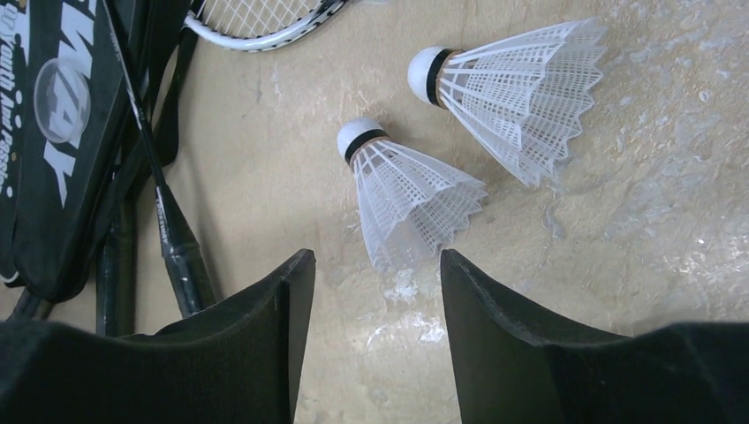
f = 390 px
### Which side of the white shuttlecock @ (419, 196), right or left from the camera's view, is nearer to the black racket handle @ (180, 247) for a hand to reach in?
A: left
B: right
A

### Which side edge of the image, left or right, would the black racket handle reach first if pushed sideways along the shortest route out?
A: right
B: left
B

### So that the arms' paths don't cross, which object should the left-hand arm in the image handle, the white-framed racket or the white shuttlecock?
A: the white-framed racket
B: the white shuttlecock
A

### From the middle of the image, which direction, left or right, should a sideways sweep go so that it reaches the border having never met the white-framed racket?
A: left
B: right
B

